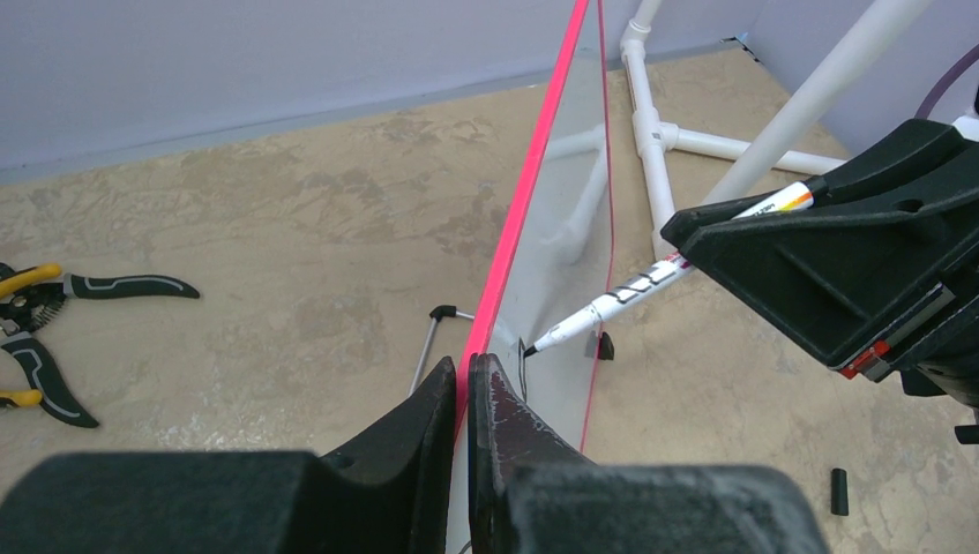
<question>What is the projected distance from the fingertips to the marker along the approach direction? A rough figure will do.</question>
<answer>About 66 millimetres</answer>
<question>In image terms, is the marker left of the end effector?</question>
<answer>No</answer>
